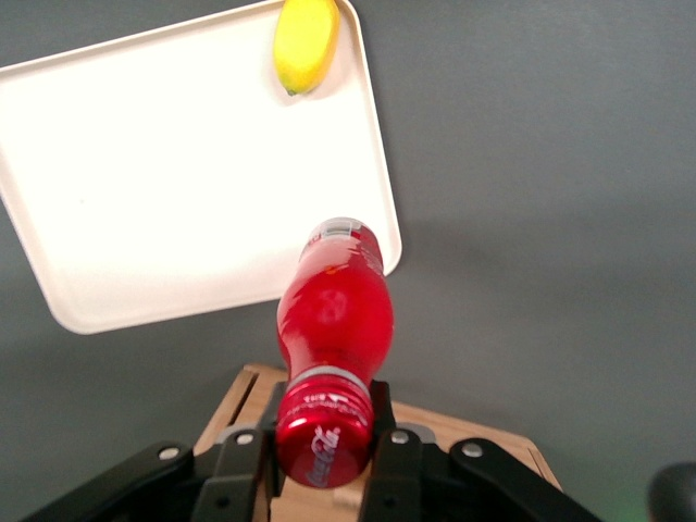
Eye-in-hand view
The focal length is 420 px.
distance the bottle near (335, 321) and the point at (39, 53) Approximately 0.423 m.
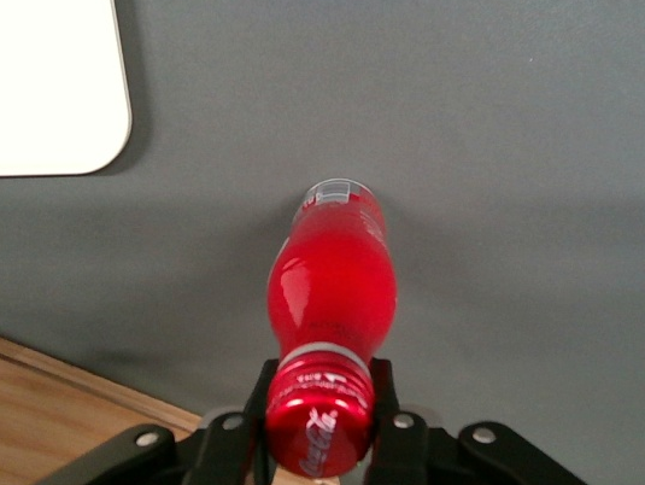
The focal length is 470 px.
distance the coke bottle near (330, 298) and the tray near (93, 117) Approximately 0.192 m.
